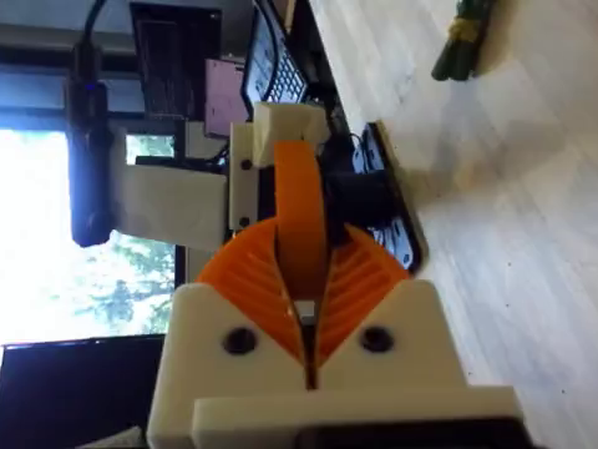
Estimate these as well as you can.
### Say how far the spot at 186,36 is from the spot at 374,145.
a: 3.77 m
b: 6.84 m
c: 2.08 m
d: 1.14 m
c

### Say whether the spot at 555,74 sits closer to the lens than the spot at 118,95 does.
a: No
b: Yes
b

### Range to the spot at 374,145?
a: 1.38 m
b: 0.56 m
c: 0.88 m
b

### Which of the spot at 189,33 and the spot at 118,417 is the camera farther from?
a: the spot at 189,33
b: the spot at 118,417
a

### What's the distance to the spot at 186,36 from the camera position?
a: 1.56 m
b: 2.33 m
b

### What's the distance between the spot at 189,33 and the spot at 555,74?
a: 3.69 m
b: 1.47 m
c: 2.33 m
c

